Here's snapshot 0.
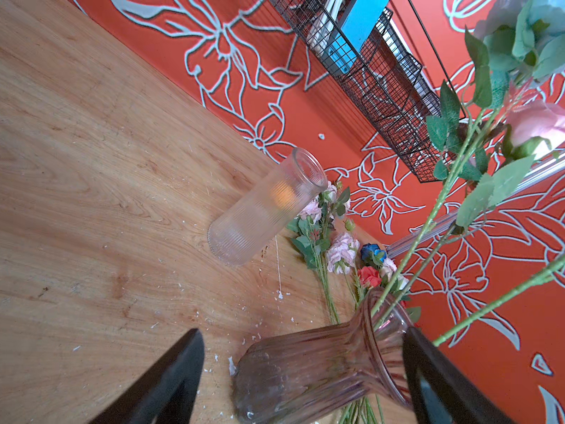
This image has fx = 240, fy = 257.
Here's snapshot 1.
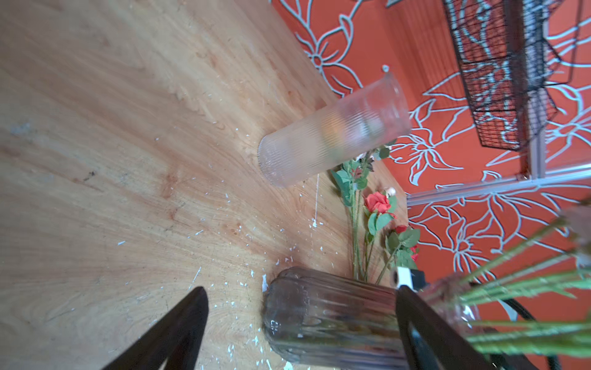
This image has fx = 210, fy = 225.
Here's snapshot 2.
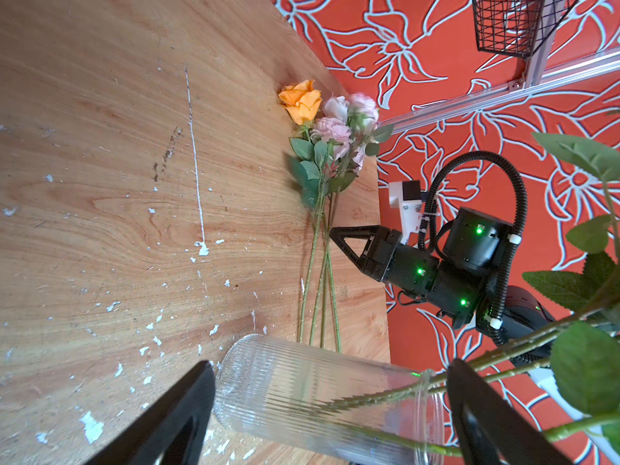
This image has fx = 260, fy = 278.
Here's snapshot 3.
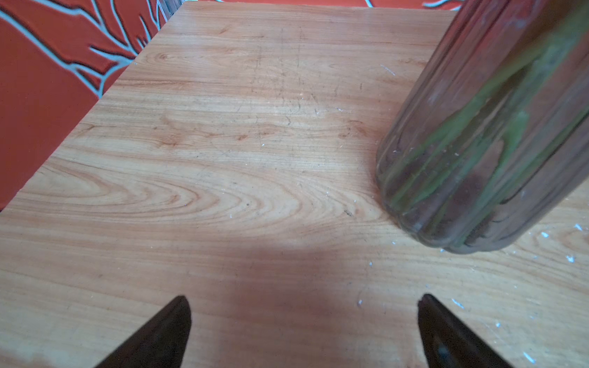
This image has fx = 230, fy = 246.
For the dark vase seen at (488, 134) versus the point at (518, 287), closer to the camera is the dark vase seen at (488, 134).
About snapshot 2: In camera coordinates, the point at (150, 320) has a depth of 22.9 cm.
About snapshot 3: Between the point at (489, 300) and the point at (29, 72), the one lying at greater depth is the point at (29, 72).
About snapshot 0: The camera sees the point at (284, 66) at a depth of 54.0 cm.
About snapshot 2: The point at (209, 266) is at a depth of 27.7 cm.
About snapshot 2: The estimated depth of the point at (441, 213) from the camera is 70.5 cm.
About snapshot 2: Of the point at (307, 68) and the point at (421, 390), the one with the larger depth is the point at (307, 68).
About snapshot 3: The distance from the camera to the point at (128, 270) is 17.2 cm.
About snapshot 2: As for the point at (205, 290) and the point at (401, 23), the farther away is the point at (401, 23).
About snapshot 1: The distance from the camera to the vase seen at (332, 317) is 21.1 cm.
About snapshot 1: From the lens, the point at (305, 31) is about 49.7 cm away.
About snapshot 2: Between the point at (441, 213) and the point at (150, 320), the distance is 70.2 cm.
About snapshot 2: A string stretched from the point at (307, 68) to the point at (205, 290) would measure 40.4 cm.
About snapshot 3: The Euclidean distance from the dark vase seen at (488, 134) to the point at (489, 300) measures 10.9 cm.
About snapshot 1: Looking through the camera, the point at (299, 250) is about 34.0 cm away.
